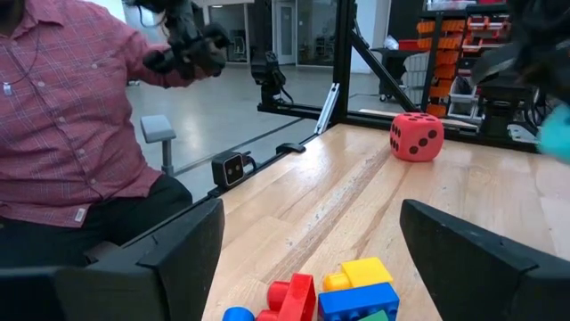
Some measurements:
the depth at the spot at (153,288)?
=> 0.060 m.
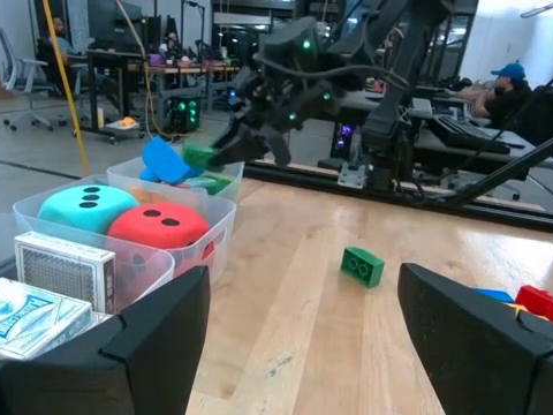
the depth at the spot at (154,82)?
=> 3.602 m.
